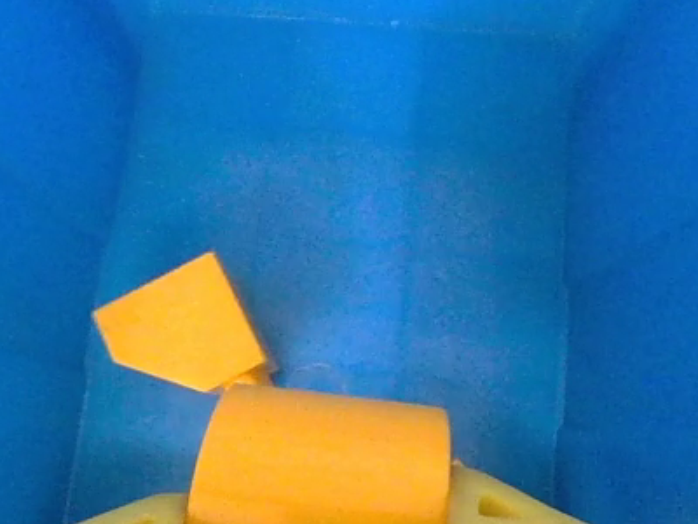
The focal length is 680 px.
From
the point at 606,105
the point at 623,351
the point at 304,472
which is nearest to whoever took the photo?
the point at 304,472

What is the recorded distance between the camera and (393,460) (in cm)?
8.3

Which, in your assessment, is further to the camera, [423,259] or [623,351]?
[423,259]

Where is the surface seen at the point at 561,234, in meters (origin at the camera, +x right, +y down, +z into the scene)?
(0.057, -0.007, 0.188)

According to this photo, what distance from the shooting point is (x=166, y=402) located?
0.179 m

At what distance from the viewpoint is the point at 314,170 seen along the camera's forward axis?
19.3cm

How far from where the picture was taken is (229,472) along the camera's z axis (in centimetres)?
8.0

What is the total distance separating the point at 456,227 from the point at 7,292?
0.114m

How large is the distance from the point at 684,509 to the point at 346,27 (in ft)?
0.488

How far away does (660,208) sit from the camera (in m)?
0.133

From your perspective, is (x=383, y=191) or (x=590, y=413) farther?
(x=383, y=191)

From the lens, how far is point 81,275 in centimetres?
17.3

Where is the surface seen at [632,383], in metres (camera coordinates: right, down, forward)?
(0.056, 0.024, 0.138)

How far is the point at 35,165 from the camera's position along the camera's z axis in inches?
5.73

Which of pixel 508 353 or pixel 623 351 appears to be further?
pixel 508 353

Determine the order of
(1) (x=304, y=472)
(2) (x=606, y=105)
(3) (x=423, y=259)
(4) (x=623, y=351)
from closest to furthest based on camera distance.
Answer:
(1) (x=304, y=472), (4) (x=623, y=351), (2) (x=606, y=105), (3) (x=423, y=259)

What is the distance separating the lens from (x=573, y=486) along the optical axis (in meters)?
0.163

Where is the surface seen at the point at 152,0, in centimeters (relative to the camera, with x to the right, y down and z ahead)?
(-5.7, -7.6, 19.4)

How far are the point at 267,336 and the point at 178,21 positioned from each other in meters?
0.097

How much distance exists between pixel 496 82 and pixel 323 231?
6.5 centimetres

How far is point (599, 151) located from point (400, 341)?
0.224ft

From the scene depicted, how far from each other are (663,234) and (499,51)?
0.089 m

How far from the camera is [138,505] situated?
3.24 inches
